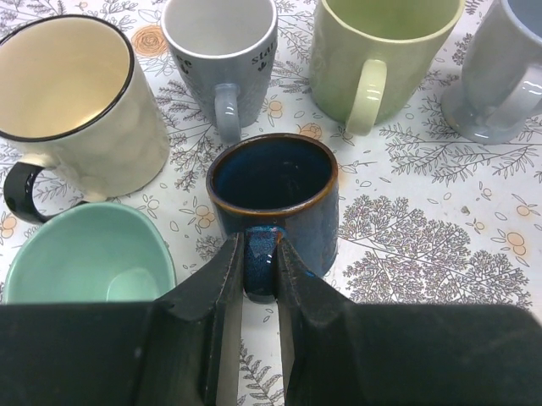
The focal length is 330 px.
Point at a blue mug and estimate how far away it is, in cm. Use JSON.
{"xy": [273, 183], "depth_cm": 19.1}
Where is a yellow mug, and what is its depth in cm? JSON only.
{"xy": [375, 46], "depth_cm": 18.6}
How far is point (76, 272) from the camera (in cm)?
19.9
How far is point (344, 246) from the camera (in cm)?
23.0
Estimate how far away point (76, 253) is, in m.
0.194
